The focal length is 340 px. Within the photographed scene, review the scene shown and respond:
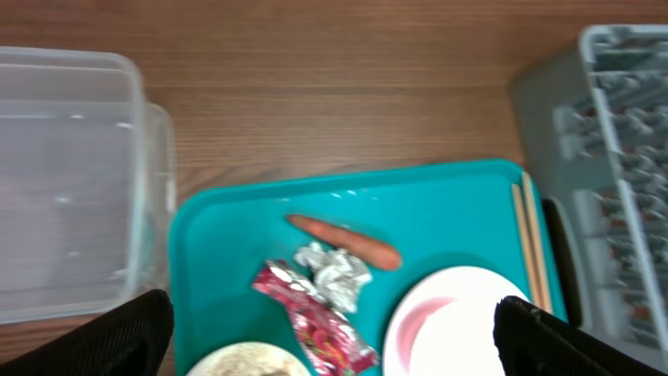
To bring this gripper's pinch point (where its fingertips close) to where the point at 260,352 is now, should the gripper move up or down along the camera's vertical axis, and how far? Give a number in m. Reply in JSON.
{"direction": "down", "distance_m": 0.118}

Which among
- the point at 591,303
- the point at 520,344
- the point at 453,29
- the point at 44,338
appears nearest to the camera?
the point at 520,344

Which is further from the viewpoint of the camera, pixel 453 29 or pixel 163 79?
pixel 453 29

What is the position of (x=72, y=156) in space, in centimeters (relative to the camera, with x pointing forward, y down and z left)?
(32.4, -3.3, 25.4)

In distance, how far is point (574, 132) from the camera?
367mm

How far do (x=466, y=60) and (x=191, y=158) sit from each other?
35.8 centimetres

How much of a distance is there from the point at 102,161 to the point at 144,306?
12.23 inches

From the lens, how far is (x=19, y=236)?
0.305 metres

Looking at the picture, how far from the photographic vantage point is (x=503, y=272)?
39.6 centimetres

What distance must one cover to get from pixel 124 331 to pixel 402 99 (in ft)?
1.264

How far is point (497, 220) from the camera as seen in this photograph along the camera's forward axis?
0.406 metres

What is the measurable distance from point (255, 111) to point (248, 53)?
2.68 inches

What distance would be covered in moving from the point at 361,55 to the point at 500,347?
376 millimetres

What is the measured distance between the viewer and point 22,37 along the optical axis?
0.334 metres

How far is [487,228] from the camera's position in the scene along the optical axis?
402 millimetres

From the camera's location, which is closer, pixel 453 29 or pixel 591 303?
pixel 591 303

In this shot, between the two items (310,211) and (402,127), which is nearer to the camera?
(310,211)

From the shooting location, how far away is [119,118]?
1.100 ft

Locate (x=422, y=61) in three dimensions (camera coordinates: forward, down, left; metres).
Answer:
(0.425, -0.162, -0.109)

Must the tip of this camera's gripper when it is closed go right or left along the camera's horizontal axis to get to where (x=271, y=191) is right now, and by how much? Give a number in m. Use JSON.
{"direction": "left", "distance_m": 0.064}

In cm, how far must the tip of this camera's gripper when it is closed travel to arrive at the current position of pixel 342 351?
24.3

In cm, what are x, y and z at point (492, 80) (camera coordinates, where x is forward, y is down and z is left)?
(44.2, -14.3, -20.6)

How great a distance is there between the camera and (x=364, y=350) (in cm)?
30.3

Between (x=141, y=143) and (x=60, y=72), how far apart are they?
0.296 ft

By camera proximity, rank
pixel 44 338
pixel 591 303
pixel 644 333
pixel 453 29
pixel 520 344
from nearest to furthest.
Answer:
pixel 520 344 < pixel 44 338 < pixel 644 333 < pixel 591 303 < pixel 453 29

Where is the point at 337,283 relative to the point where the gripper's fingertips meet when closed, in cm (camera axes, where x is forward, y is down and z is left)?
(22.3, 5.4, -0.3)

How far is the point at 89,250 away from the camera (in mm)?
314
